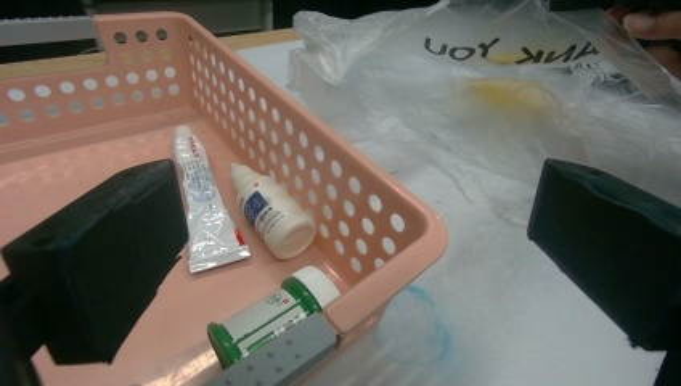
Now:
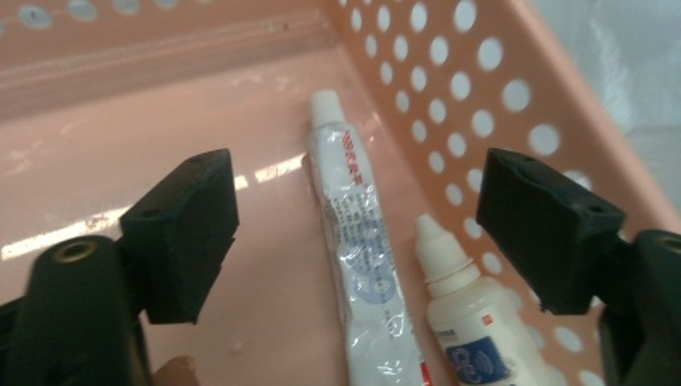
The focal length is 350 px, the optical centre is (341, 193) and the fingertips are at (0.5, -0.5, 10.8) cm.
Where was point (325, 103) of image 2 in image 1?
[180, 129]
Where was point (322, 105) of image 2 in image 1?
[178, 130]
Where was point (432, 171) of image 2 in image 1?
[241, 148]
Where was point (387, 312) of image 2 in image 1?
[210, 204]
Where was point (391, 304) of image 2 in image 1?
[213, 201]
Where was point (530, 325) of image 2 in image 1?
[282, 183]
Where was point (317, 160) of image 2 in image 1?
[174, 152]
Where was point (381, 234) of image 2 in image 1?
[207, 173]
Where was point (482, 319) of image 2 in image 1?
[253, 184]
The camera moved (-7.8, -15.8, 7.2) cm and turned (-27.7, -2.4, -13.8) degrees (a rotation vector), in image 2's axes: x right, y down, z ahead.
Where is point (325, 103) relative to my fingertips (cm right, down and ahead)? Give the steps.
Match in image 1: (180, 129)
Lens distortion: small
Without the rotation = (180, 129) rotated by (27.7, 2.4, 13.8) degrees = (204, -126)
Parallax in y = -126 - 103 = -229 px
Pixels from centre = -126 - 193 = -319 px
Depth = (focal length · move down - pixels from centre · move ahead) / parallax = (350 · (-15.8) - (-319) · 7.2) / (-229) = (-5530 - (-2296.8)) / (-229) = -3233.2 / (-229) = 14.1 cm
Right of the camera = (x - centre x) · depth / focal length = (325 - 341) · 14.1 / 350 = -0.6 cm
Down from the camera = (y - centre y) · depth / focal length = (103 - 193) · 14.1 / 350 = -3.6 cm
From the fingertips = (right, down, depth) - fingertips = (-0.6, -3.6, 14.1) - (0.5, -0.5, 10.8) = (-1.1, -3.1, 3.3) cm
Is that point where the fingertips would close? no
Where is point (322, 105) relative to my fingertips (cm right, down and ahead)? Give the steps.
Match in image 1: (178, 130)
Lens distortion: small
Without the rotation = (178, 130) rotated by (27.7, 2.4, 13.8) degrees = (202, -125)
Parallax in y = -125 - 105 = -230 px
Pixels from centre = -125 - 193 = -318 px
Depth = (focal length · move down - pixels from centre · move ahead) / parallax = (350 · (-15.8) - (-318) · 7.2) / (-230) = (-5530 - (-2289.6)) / (-230) = -3240.4 / (-230) = 14.1 cm
Right of the camera = (x - centre x) · depth / focal length = (322 - 341) · 14.1 / 350 = -0.8 cm
Down from the camera = (y - centre y) · depth / focal length = (105 - 193) · 14.1 / 350 = -3.5 cm
From the fingertips = (right, down, depth) - fingertips = (-0.8, -3.5, 14.1) - (0.5, -0.5, 10.8) = (-1.3, -3.0, 3.3) cm
Is that point where the fingertips would close? no
